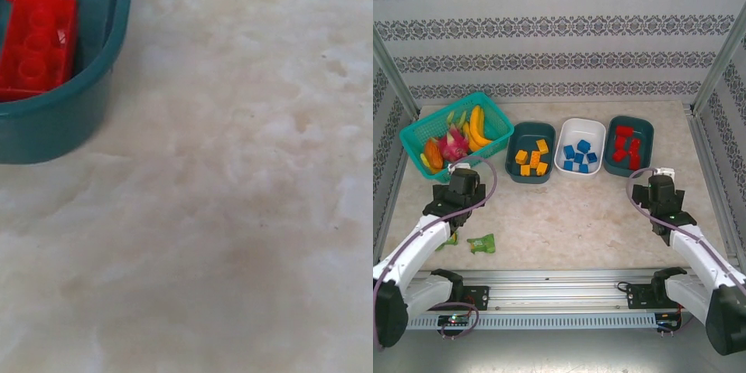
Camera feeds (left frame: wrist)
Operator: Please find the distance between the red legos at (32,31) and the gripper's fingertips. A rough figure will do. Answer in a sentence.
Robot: The red legos at (32,31) is located 19 cm from the end effector's fingertips.
